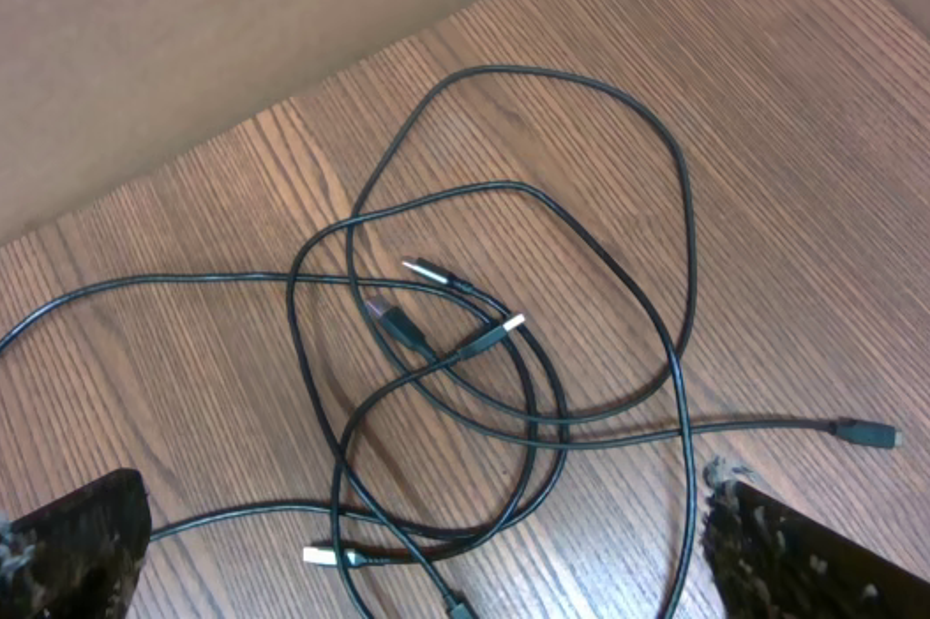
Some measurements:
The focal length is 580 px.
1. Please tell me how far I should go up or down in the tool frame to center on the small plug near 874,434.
Down: 0.123 m
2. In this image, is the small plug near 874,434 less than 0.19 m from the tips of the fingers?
No
